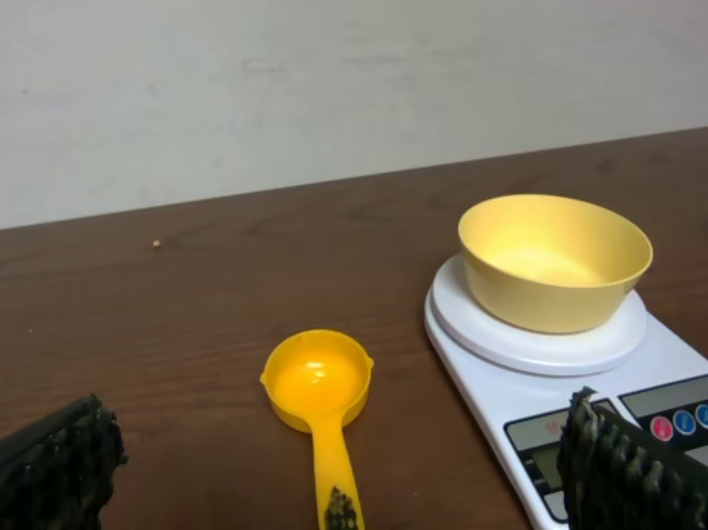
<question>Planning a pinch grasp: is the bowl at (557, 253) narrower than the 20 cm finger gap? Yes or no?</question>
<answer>yes</answer>
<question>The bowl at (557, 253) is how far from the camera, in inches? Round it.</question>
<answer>14 in</answer>
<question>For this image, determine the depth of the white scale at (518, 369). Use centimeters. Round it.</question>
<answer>30 cm</answer>
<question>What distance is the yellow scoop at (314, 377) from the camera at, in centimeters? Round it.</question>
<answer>33 cm</answer>
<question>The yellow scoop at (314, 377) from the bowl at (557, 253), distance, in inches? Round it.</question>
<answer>8 in</answer>
